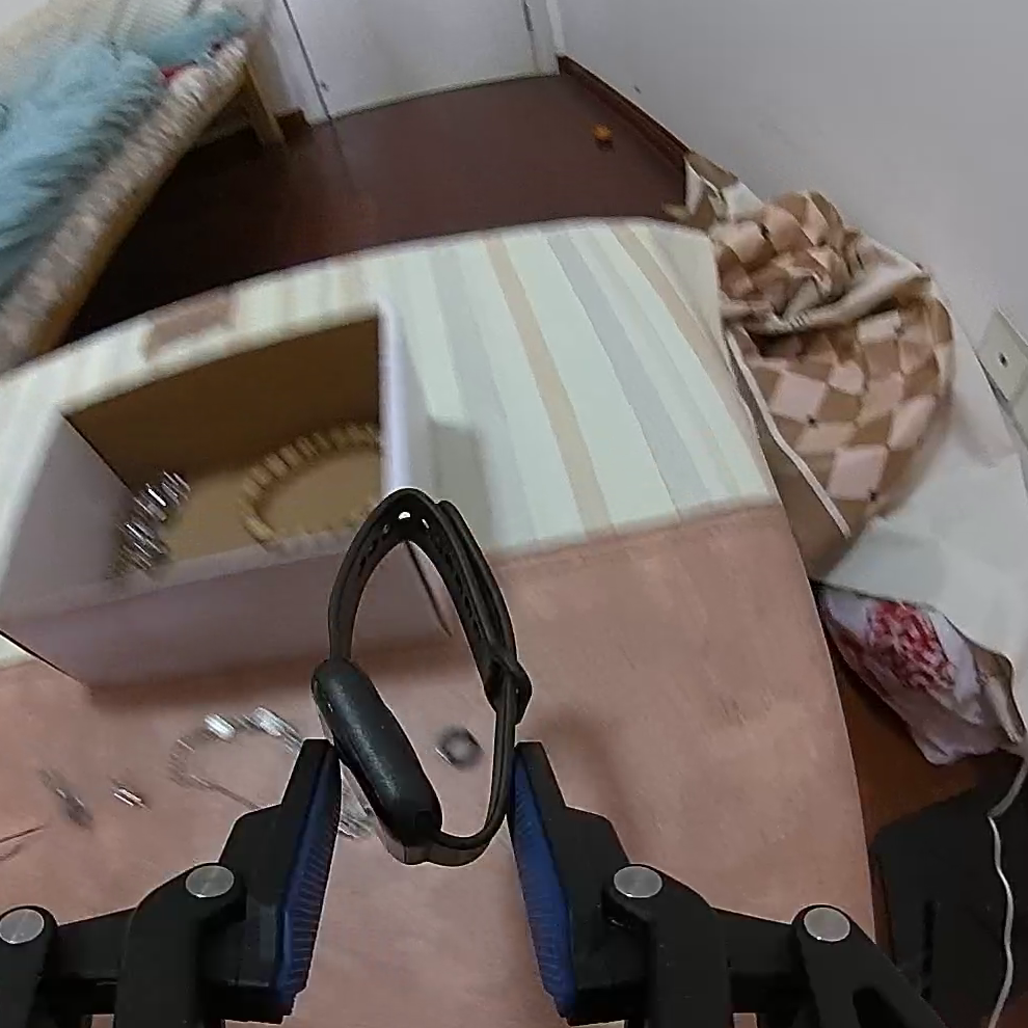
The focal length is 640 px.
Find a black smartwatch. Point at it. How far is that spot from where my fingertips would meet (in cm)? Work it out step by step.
Where the fingertips would meet: pixel (425, 773), depth ≈ 12.9 cm
Black smartwatch: pixel (364, 731), depth ≈ 10.9 cm
Ahead = object depth − fingertip depth = 10.9 − 12.9 = -2.0 cm
Right of the fingertips ≈ -1.1 cm
Down from the fingertips ≈ -1.3 cm
Distance = √(ahead² + right² + down²) = √((-2.0)² + (-1.1)² + (-1.3)²) = 2.6 cm
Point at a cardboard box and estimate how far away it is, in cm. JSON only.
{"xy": [232, 599], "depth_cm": 21.3}
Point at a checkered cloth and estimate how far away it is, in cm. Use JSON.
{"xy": [838, 328], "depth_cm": 55.8}
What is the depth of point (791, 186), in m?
0.764
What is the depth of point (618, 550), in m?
0.247
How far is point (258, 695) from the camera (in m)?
0.253
